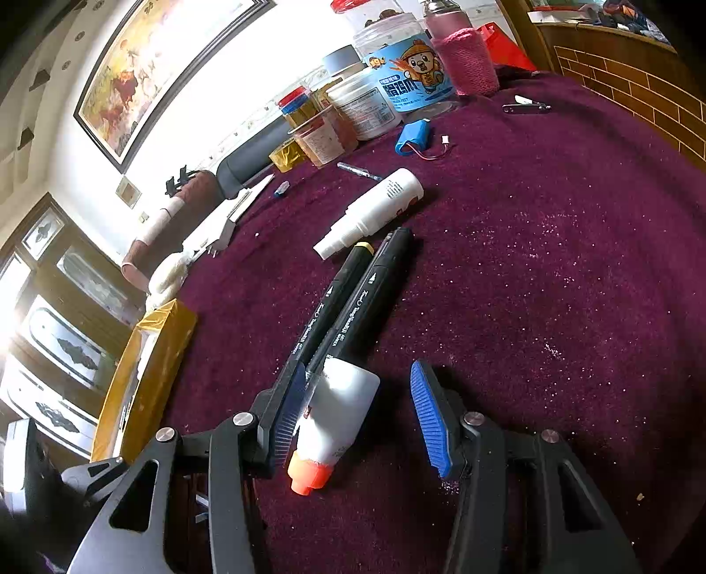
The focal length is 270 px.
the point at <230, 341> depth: 236 millimeters
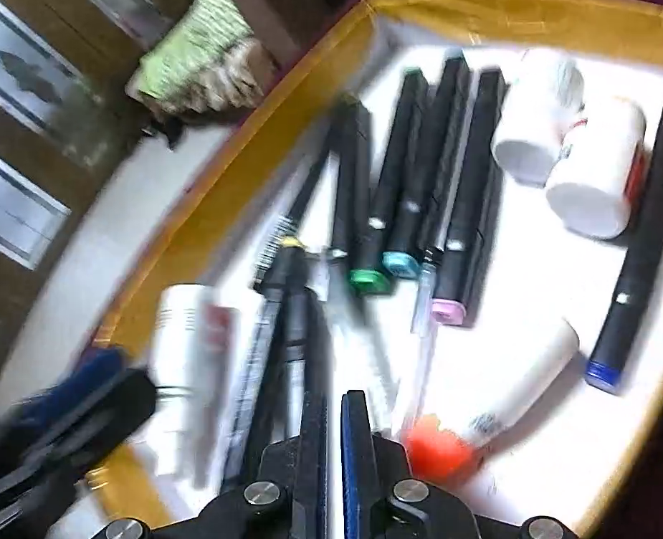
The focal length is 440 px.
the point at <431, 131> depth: 198 millimeters
